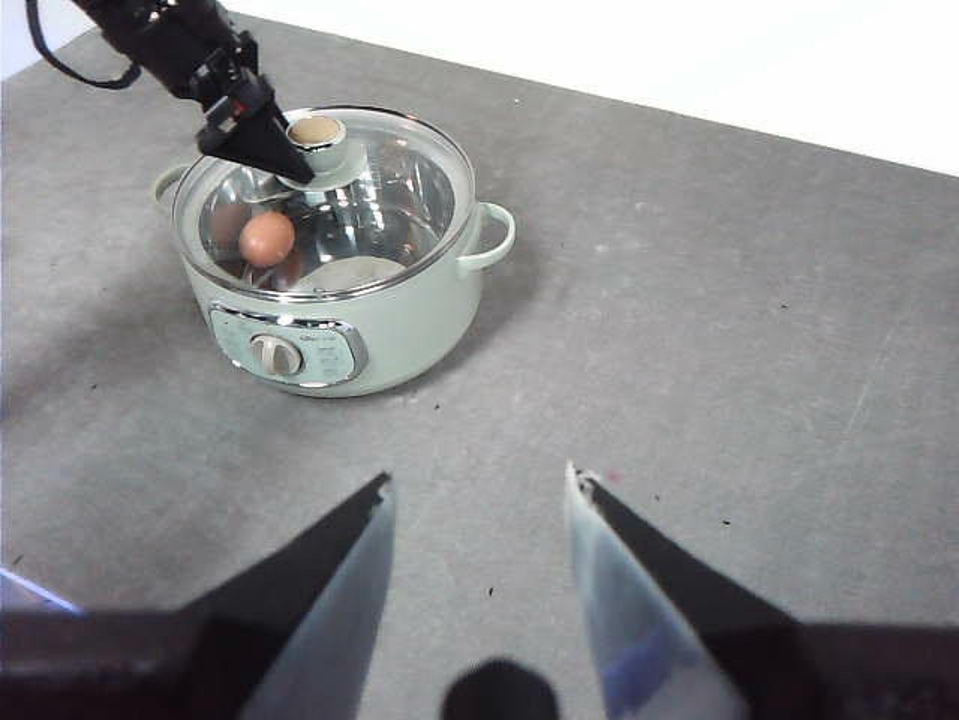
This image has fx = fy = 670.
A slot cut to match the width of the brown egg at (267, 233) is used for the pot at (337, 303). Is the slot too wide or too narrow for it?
too narrow
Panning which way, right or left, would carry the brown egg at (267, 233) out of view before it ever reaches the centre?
right
